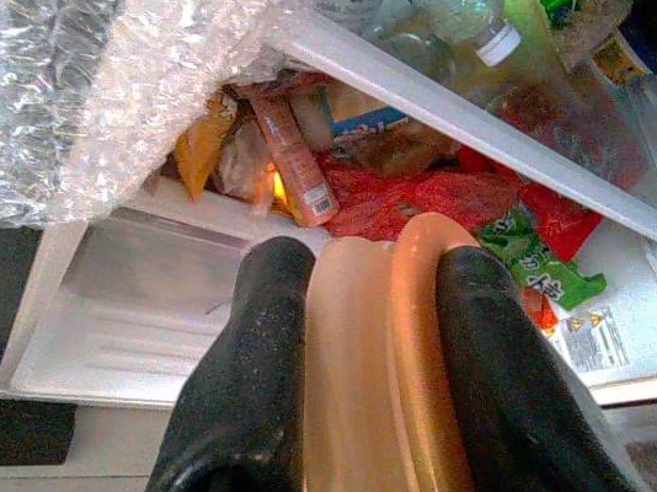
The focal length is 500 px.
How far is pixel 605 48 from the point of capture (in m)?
0.550

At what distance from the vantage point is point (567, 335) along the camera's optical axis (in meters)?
0.656

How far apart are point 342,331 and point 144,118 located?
0.344ft

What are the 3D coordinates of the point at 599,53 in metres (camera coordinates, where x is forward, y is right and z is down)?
(0.559, 0.310, -0.220)

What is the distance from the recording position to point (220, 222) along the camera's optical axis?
0.488m

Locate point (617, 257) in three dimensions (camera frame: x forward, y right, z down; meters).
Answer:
(0.608, 0.356, 0.014)

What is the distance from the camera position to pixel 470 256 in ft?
0.292

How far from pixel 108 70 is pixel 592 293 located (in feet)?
2.036

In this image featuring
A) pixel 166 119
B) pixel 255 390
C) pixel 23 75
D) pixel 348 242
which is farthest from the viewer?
pixel 166 119

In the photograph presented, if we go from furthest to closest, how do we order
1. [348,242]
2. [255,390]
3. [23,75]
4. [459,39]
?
[459,39], [23,75], [348,242], [255,390]

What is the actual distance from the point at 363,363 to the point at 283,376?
1.6 centimetres

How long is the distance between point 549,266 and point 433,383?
0.576m

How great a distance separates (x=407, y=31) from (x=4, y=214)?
30.9 centimetres

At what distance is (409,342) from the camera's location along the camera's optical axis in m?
0.074

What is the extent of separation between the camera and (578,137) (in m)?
0.568

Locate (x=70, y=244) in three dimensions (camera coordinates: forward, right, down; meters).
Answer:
(0.251, -0.129, -0.001)

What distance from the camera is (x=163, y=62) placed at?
129 millimetres

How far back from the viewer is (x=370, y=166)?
0.512 metres

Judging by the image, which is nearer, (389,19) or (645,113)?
(389,19)

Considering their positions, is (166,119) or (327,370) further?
(166,119)

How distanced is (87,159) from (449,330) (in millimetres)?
135

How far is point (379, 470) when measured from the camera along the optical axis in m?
0.068

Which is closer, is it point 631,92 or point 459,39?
point 459,39
